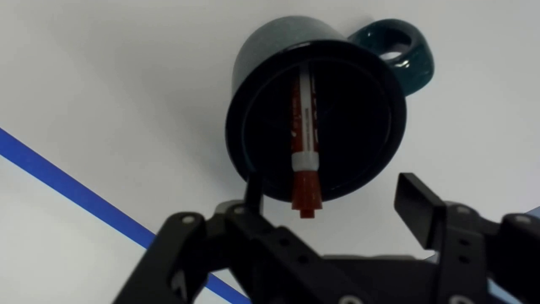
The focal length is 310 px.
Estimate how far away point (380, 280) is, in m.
0.09
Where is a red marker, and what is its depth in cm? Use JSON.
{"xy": [306, 186], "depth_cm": 18.3}
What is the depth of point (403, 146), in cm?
29.4
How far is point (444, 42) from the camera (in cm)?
24.1
